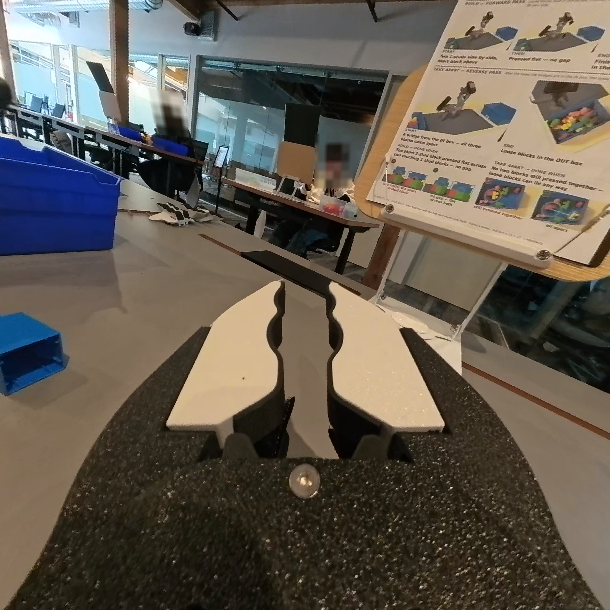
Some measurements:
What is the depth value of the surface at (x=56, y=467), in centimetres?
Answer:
roughly 13.1cm
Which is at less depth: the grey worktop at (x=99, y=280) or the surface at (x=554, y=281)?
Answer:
the grey worktop at (x=99, y=280)
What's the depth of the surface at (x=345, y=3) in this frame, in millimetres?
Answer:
roughly 3296mm
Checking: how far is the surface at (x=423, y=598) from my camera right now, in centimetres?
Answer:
roughly 3.6cm
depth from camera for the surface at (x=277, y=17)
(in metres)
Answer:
roughly 3.772m
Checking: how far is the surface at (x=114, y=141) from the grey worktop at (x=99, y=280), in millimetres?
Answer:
roughly 3667mm
